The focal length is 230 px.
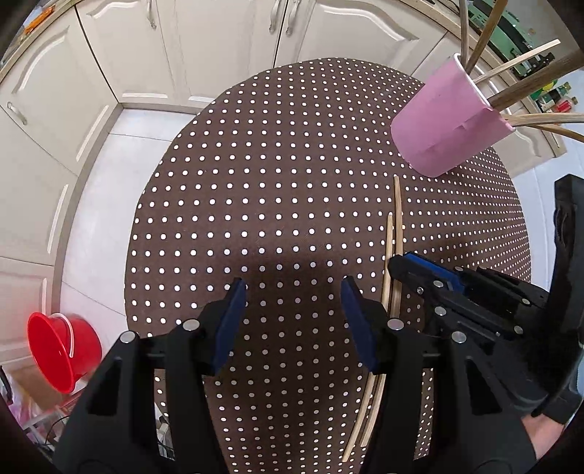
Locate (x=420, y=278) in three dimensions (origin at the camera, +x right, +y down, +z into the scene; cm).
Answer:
(8.1, 3.4, 12.5)

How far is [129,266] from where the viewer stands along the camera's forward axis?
12.8cm

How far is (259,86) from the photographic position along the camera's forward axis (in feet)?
0.595

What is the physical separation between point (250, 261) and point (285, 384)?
0.094 metres

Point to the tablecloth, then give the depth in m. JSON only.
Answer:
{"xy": [292, 164], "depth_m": 0.168}

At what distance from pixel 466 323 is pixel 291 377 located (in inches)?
4.66

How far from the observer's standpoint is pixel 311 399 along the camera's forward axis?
130 mm

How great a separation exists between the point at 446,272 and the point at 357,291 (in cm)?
7.9

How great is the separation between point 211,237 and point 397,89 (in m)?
0.269

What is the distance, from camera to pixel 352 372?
0.141 m

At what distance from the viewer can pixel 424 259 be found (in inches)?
5.79

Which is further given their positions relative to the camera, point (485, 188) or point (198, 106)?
point (198, 106)

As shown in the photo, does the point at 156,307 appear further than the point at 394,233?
No

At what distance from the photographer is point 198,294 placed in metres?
0.135

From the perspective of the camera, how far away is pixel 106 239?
0.705 metres

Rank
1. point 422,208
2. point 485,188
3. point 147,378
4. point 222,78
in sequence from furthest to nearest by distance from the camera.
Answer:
point 222,78 → point 485,188 → point 422,208 → point 147,378

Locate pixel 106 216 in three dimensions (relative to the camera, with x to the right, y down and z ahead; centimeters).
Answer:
(-81.0, -4.0, 72.2)

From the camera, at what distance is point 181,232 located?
5.57 inches
